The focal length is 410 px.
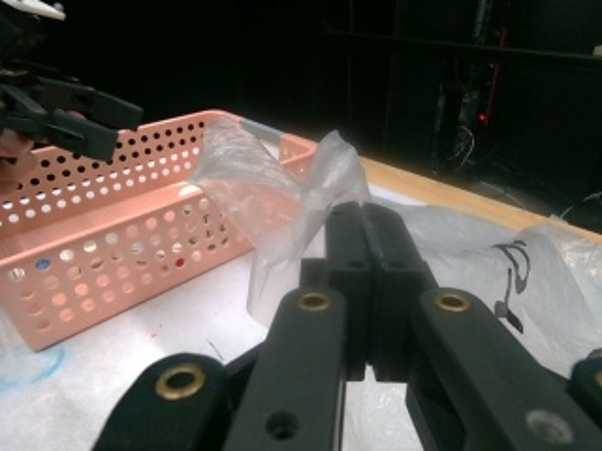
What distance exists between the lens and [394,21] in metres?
1.424

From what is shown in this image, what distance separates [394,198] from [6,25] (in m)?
0.391

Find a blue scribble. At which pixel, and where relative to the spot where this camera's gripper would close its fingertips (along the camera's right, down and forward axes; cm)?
(21, 367), offset (-21.0, 9.3, 18.5)

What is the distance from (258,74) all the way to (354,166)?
140.6cm

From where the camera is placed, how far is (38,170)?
43.6 cm

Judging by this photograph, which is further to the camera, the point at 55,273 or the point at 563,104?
the point at 563,104

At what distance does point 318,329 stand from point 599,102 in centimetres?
182.7

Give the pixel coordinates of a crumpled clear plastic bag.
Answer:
(277,198)

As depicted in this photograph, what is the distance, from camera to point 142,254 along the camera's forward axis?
0.325 metres

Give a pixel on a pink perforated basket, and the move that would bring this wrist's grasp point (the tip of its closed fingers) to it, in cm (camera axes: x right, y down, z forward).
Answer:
[117, 233], offset (-14.8, 0.0, 19.3)

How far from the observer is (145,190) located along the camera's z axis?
0.520 metres

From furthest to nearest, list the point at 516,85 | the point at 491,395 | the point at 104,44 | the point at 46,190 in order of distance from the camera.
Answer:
1. the point at 516,85
2. the point at 104,44
3. the point at 46,190
4. the point at 491,395

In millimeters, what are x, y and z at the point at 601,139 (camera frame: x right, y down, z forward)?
(1122, -320, 1449)

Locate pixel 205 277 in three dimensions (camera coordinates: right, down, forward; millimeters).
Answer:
(-84, 46, 371)

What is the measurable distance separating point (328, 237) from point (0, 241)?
1.499 ft

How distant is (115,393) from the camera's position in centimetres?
27.1

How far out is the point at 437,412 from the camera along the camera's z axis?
0.068m

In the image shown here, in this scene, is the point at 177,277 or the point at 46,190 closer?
the point at 177,277

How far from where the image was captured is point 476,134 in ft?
6.339

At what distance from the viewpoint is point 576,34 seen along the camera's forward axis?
161.0 cm
